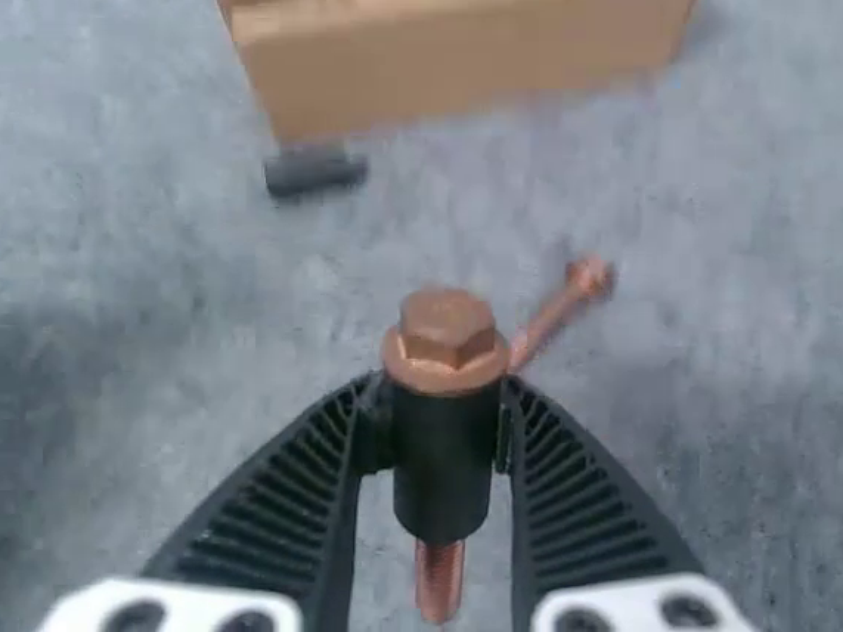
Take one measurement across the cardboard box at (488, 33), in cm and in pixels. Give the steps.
Physical size ≈ 18.9 cm
Opposite edges: (231, 33), (682, 33)
Size in the image = 682 - 231 = 451 px
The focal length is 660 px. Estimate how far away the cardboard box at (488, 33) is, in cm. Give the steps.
Depth = focal length * physical size / size in the image = 660 * 18.9 / 451 = 27.7 cm
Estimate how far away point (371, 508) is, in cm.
22.6
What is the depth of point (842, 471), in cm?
23.3
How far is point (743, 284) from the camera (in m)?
0.270
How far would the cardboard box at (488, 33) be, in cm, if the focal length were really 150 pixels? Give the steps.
Depth = focal length * physical size / size in the image = 150 * 18.9 / 451 = 6.3 cm
